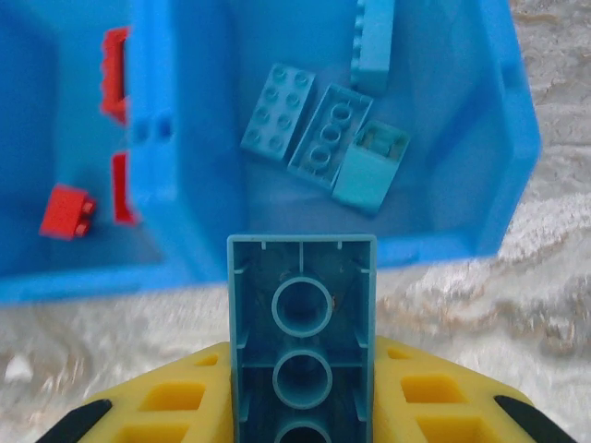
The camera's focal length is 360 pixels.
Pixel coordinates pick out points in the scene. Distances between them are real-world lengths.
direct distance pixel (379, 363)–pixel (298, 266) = 1.1 inches
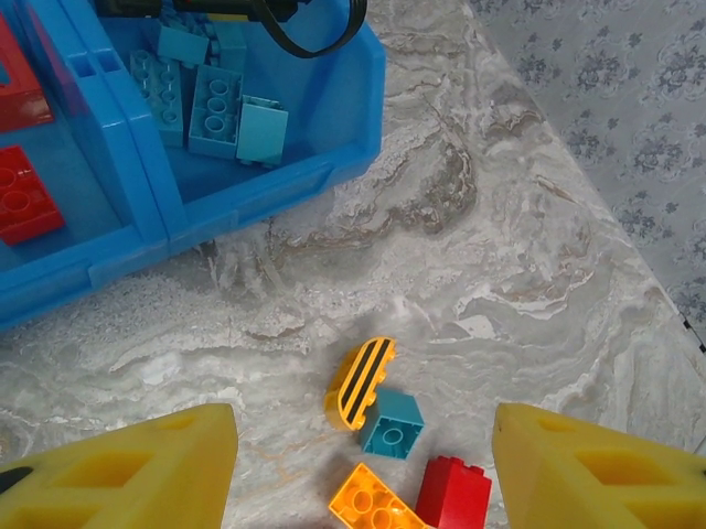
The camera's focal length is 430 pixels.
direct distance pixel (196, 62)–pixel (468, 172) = 9.7 inches
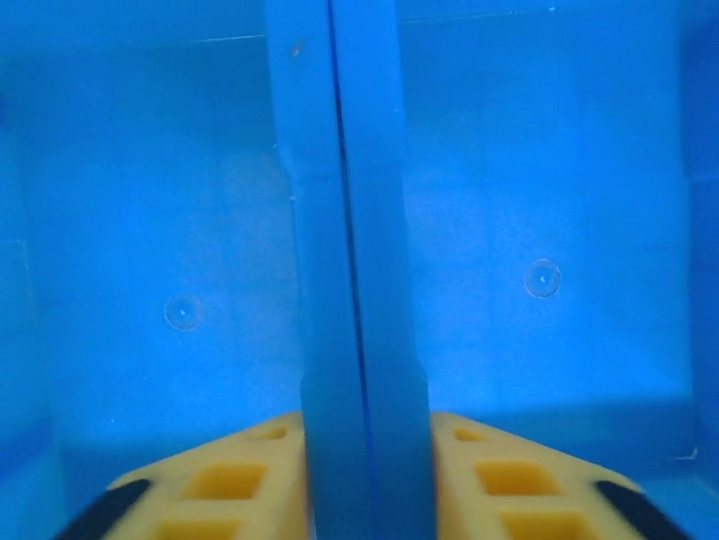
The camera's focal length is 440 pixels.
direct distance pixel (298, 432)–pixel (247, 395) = 4.8 inches
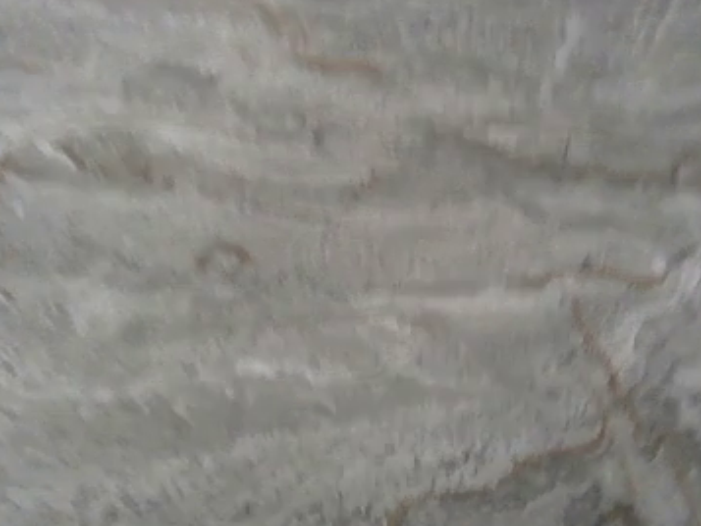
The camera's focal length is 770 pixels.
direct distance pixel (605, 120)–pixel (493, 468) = 5.3 inches
